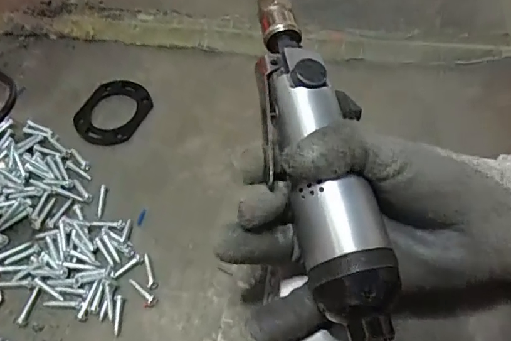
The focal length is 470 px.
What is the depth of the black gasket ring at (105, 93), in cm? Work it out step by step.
Edges: (137, 83), (89, 143)
Actual size ≈ 5.8 cm
Apparent size = √((137 − 89)² + (143 − 83)²) = 77 px
Distance = focal length × actual size / apparent size = 470 × 5.8 / 77 = 35.4 cm
